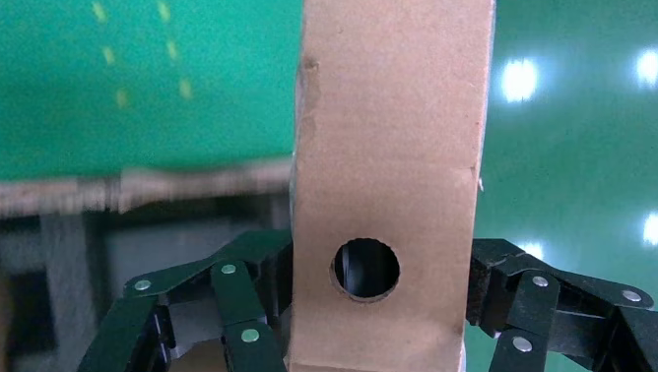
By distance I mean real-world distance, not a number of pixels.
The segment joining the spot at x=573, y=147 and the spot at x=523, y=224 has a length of 6.2in.
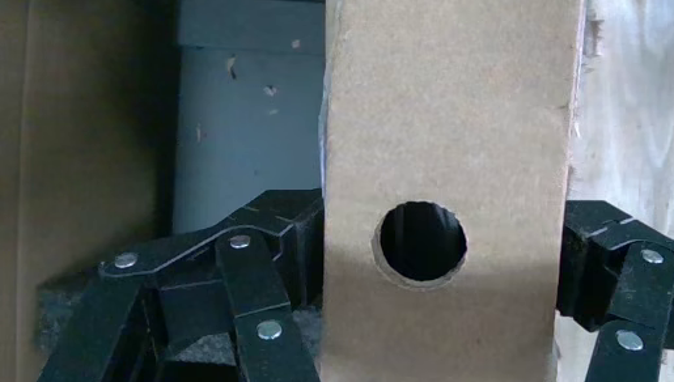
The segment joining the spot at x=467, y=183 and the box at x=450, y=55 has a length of 1.0in.
